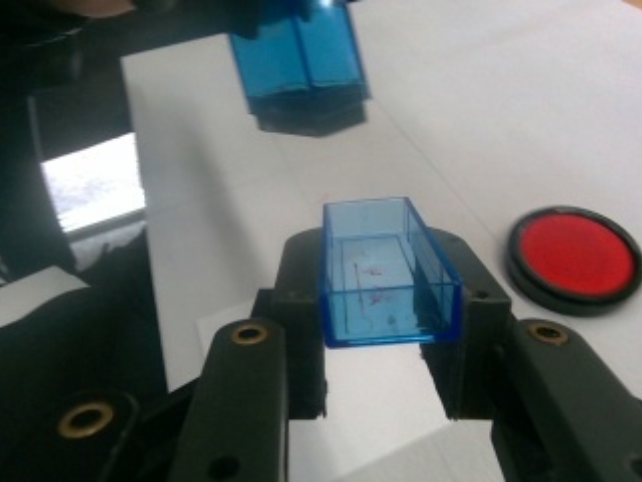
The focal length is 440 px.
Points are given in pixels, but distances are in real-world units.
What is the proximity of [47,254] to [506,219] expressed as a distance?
0.43 metres

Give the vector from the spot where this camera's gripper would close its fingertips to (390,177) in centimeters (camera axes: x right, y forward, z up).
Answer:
(3.6, 18.9, 5.0)

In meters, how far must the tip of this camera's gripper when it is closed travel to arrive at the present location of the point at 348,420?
0.12

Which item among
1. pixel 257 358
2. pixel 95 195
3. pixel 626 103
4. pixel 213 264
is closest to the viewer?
pixel 257 358

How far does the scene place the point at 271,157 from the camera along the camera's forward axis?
0.33 m

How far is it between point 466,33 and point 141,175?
0.33m

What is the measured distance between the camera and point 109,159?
1.38m

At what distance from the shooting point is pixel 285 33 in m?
0.13

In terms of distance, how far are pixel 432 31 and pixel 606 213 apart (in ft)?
0.88

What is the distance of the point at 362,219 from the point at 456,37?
370 millimetres

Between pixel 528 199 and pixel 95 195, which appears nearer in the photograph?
pixel 528 199

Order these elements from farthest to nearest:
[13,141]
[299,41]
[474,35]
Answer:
1. [474,35]
2. [13,141]
3. [299,41]

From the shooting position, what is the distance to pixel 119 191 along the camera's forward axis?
1.28 m

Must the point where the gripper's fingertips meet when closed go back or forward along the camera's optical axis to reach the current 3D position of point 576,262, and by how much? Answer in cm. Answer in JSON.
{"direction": "forward", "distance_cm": 11.4}

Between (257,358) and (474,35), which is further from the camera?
(474,35)

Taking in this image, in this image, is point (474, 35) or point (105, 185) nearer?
point (474, 35)

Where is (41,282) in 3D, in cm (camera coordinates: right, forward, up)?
(-19.8, 31.2, -2.9)

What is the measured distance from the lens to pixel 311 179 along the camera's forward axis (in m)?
0.31

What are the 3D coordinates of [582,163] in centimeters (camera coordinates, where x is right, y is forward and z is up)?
(17.8, 29.1, 5.3)

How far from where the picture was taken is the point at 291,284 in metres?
0.08

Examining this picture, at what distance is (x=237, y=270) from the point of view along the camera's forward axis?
26.4cm

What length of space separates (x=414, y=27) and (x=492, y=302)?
44.0 cm

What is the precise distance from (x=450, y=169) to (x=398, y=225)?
196 millimetres

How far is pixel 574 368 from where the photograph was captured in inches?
2.43

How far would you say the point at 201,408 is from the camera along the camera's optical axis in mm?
56

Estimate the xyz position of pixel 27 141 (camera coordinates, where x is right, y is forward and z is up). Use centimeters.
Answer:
(-25.5, 38.2, 8.6)

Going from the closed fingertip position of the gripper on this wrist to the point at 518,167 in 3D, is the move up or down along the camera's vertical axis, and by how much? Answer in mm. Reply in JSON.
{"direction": "up", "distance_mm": 57}
